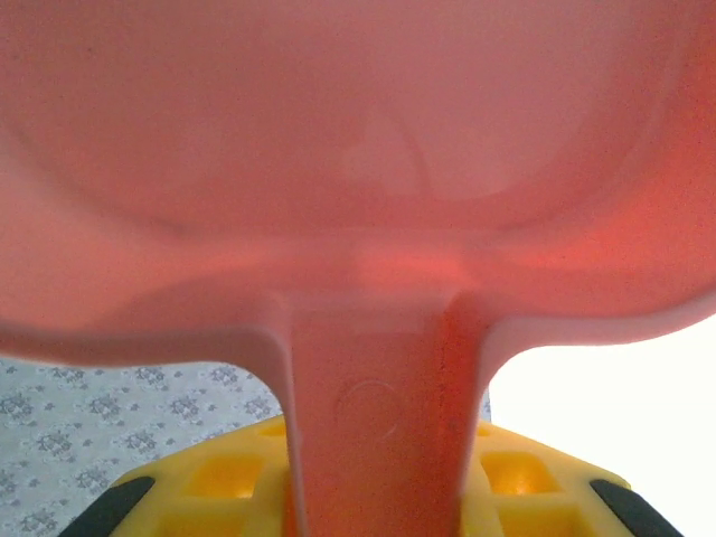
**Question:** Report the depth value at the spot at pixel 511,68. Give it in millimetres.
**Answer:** 81 millimetres.

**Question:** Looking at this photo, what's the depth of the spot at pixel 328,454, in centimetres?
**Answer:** 6.2 centimetres.

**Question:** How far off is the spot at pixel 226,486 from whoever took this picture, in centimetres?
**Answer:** 7.1 centimetres.

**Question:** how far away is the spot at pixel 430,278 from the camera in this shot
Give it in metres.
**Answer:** 0.069 metres.

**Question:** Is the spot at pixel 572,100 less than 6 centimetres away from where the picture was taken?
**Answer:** No.

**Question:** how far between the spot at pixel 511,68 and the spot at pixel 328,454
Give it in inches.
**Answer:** 2.9 inches.

